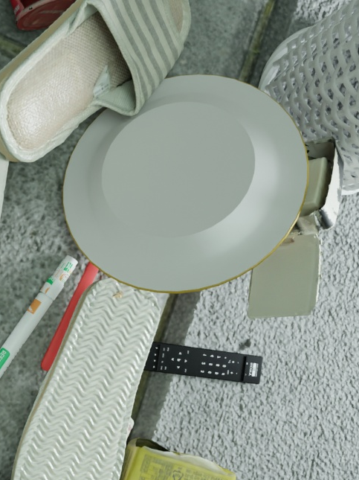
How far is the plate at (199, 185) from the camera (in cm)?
62.9
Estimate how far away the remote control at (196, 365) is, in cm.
71.3
